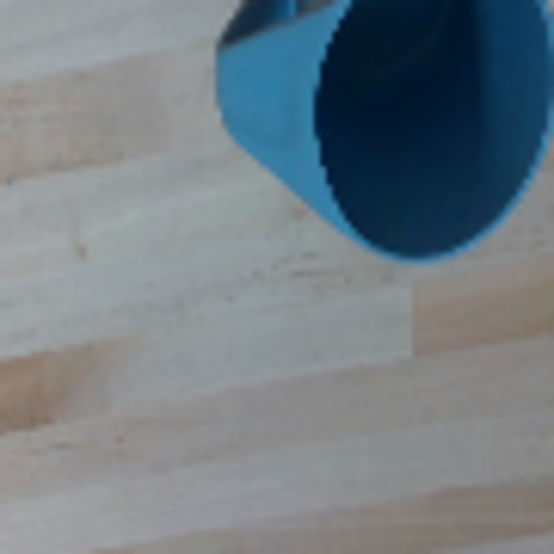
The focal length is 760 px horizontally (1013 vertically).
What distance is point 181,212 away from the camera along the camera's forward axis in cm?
35.9

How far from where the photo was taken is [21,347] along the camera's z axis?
385 millimetres

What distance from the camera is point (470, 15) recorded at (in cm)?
30.1

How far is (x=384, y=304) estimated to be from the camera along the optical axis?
38.8cm

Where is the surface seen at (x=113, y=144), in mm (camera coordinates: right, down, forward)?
(-74, -45, 342)

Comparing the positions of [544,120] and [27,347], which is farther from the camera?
[27,347]

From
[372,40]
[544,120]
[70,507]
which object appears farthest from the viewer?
[70,507]

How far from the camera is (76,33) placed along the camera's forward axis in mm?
320

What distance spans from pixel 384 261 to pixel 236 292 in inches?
2.93

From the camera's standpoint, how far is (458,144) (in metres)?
0.274

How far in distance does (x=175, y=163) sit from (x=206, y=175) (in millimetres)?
15

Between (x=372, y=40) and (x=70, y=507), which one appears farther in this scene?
(x=70, y=507)

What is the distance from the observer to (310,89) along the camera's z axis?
22.4 centimetres

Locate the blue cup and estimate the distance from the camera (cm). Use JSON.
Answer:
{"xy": [421, 76], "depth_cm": 31.9}

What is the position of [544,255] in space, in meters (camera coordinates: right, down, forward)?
(0.131, -0.008, 0.381)

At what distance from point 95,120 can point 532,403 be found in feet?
0.835

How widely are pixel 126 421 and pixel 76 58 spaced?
6.09 inches

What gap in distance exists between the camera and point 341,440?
42.3 centimetres
